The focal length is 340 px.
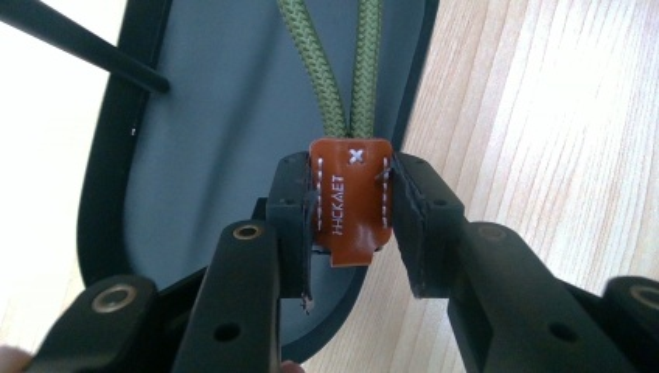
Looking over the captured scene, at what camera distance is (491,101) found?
20.0 centimetres

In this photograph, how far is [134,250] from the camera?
0.666 ft

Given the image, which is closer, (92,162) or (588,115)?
(92,162)

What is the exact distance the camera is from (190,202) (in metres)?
0.202

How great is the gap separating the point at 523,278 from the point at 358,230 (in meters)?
0.047

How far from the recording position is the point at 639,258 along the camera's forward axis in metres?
0.201

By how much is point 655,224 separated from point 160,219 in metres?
0.296

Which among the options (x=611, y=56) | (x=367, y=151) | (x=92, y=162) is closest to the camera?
(x=367, y=151)

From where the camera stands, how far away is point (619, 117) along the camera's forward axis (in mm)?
199

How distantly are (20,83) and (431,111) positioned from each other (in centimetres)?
24.6

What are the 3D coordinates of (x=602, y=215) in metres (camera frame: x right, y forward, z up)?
(0.164, 0.201, -0.017)

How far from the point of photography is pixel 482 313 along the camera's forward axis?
0.062m

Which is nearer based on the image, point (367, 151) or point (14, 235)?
point (367, 151)

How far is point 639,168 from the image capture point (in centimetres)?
20.0

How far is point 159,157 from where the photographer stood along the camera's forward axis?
0.661 feet

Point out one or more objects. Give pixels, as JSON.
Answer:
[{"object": "green braided cord", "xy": [325, 86]}]

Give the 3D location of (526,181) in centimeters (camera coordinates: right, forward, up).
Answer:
(11.7, 20.1, 0.3)

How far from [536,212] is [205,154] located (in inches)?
7.92
